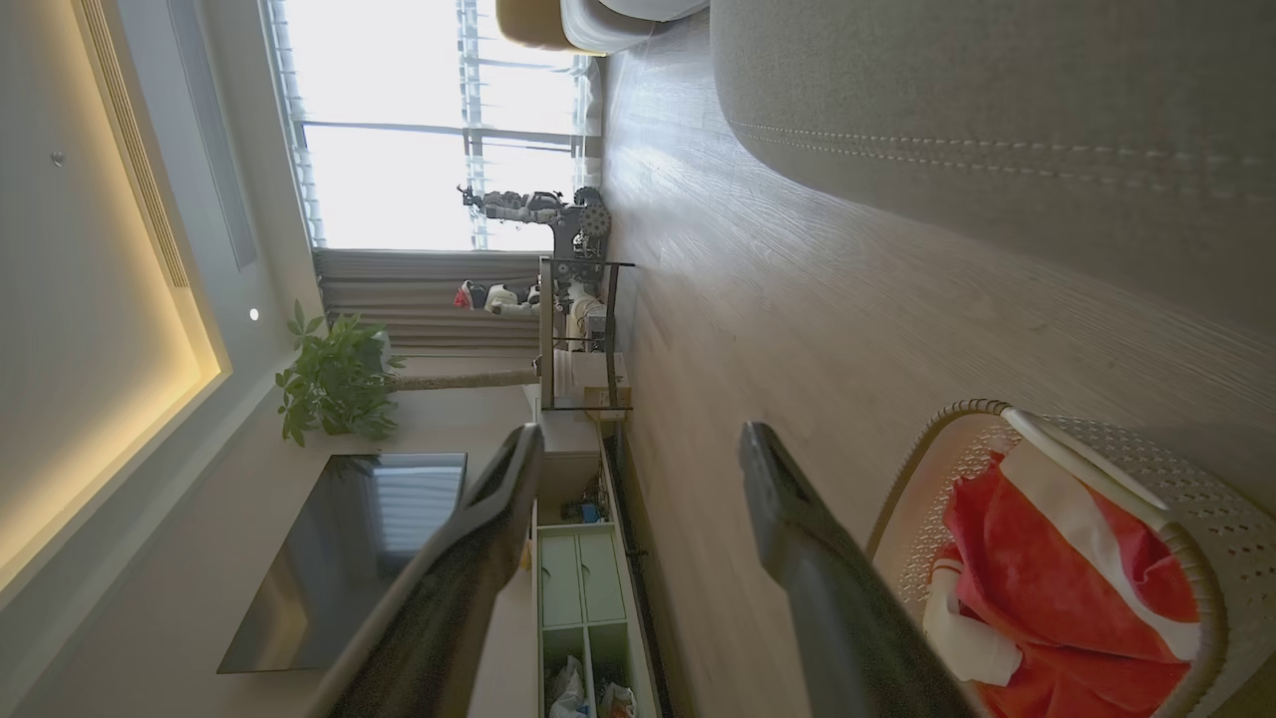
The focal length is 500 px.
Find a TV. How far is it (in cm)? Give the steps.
Location: (349, 558)
Edges: (284, 670), (408, 454)
Span in the image = √((408 - 284)² + (670 - 454)²) = 249 px
True span ≈ 114.3 cm
Depth = focal length · true span / span in the image = 500 · 114.3 / 249 = 229.5 cm
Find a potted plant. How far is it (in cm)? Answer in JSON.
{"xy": [334, 379], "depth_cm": 337.8}
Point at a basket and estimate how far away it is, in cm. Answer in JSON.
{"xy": [1146, 469], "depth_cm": 32.8}
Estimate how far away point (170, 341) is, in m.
2.874
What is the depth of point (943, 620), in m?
0.464
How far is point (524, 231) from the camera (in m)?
3.853
